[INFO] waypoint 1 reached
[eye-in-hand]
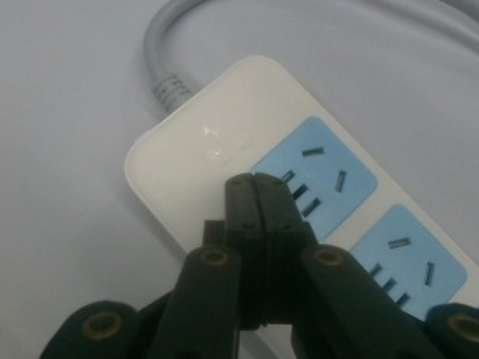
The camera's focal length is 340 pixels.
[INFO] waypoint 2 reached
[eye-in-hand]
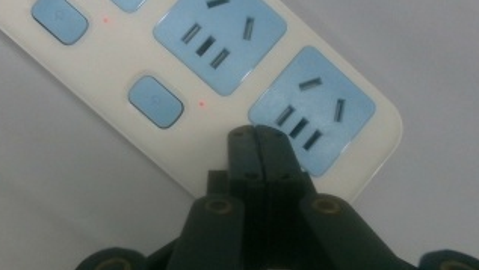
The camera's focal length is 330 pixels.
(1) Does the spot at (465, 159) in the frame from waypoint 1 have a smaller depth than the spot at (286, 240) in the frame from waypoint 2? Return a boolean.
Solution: False
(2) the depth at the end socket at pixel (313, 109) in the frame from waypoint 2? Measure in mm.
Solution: 113
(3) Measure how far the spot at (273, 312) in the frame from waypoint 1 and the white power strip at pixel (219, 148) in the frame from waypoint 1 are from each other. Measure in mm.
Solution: 57
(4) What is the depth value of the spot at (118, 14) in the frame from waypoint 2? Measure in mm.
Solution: 106
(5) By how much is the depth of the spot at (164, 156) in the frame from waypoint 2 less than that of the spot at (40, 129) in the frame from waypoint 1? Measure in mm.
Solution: 31
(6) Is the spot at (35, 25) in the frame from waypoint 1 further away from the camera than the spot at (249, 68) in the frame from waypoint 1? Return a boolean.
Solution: True
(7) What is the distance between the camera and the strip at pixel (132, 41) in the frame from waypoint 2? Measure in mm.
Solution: 106
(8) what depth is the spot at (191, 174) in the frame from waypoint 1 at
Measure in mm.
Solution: 114
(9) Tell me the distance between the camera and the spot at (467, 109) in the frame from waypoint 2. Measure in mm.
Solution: 154
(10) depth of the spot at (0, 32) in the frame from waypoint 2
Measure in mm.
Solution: 128
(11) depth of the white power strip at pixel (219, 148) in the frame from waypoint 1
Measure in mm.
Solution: 117
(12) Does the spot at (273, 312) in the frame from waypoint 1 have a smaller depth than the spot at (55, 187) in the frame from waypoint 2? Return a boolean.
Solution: True
